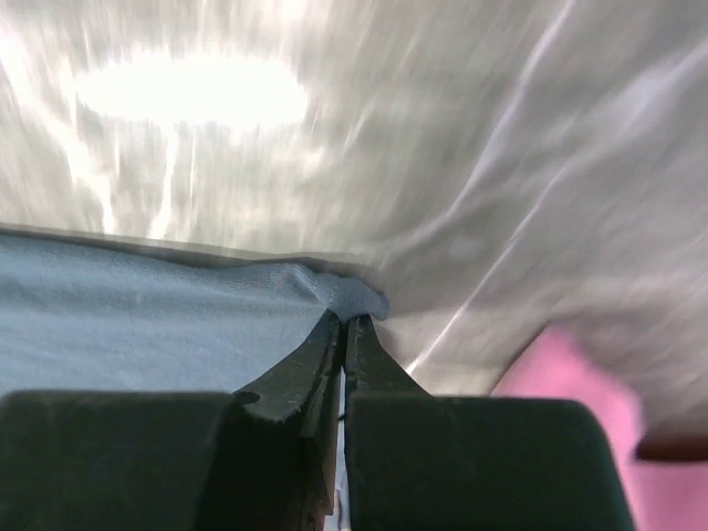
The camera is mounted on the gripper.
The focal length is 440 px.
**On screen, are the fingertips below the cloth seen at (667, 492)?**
No.

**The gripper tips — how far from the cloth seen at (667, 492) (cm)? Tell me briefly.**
That's about 15.2 cm.

